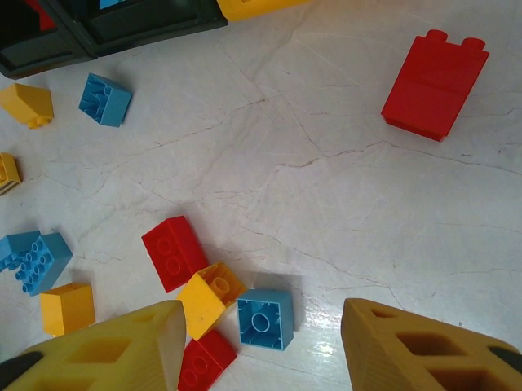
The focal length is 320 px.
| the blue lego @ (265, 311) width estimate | 3.6cm |
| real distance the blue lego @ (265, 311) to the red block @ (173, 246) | 8.2cm |
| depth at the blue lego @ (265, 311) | 20.6cm |
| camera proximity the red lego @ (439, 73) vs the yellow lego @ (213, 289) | the red lego |
